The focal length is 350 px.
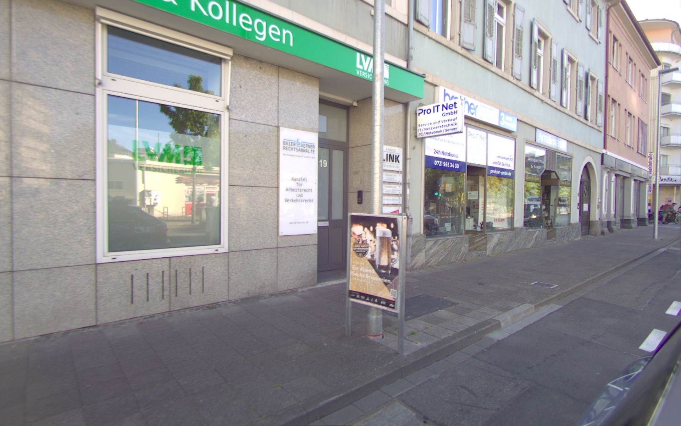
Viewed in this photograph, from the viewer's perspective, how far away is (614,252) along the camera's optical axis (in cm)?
1019

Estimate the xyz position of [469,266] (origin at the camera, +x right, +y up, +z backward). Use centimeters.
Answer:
(287, -118, -757)

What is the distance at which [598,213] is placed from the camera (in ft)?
54.4

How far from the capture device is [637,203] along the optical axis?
23245mm

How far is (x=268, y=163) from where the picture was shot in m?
5.11

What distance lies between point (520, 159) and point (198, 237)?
9875mm

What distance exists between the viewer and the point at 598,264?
8.15 m

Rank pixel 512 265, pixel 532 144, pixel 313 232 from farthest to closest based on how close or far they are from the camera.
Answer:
pixel 532 144 → pixel 512 265 → pixel 313 232

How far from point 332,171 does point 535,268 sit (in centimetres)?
480

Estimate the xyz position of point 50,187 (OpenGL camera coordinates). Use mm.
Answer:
(-2842, 205, -3507)

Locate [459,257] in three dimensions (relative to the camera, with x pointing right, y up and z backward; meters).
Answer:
(2.96, -1.12, -8.45)

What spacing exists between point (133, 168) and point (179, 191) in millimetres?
544

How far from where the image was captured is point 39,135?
11.3 feet

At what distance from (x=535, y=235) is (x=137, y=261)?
11609 millimetres

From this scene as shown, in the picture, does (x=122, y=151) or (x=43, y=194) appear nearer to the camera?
(x=43, y=194)

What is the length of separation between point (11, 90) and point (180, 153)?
1.58 meters

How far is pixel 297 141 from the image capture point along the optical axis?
5.43 meters

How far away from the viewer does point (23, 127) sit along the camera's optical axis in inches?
132

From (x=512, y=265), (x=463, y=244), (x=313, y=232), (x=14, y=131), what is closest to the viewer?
(x=14, y=131)

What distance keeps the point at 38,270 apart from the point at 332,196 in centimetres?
449

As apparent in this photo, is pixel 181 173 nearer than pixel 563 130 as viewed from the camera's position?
Yes

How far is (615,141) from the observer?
18182mm
